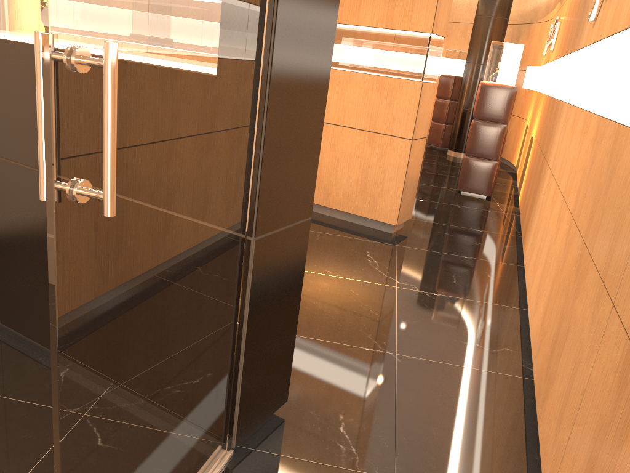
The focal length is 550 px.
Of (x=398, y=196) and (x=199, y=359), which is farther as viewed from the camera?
(x=398, y=196)

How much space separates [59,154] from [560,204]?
10.1 ft

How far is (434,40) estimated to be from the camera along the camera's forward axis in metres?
4.79

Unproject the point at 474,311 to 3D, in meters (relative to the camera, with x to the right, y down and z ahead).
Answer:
(1.12, 0.53, 3.84)

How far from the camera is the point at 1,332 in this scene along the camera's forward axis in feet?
9.26

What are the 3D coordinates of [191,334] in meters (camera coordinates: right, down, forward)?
(-0.37, 0.29, 1.65)

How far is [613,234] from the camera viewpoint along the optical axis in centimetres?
192

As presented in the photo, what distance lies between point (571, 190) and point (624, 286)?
1.55 m

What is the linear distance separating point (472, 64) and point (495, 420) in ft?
29.1

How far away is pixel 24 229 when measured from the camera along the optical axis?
252 centimetres

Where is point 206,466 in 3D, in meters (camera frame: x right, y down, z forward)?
(-0.40, 0.84, 1.99)

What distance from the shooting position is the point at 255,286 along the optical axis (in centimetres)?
197

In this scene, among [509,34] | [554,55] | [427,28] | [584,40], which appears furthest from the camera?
[509,34]

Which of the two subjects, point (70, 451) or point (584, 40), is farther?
point (584, 40)

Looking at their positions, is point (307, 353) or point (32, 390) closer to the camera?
point (32, 390)

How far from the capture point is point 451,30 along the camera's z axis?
1204cm

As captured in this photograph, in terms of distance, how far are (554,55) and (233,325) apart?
6.41 metres

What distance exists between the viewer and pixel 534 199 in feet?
16.6

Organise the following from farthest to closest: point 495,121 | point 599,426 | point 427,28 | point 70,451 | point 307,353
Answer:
point 495,121 → point 427,28 → point 307,353 → point 599,426 → point 70,451

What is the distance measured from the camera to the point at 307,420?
2.46 m

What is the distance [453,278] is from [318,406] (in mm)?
2195

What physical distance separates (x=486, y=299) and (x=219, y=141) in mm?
3043

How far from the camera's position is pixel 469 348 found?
330 centimetres
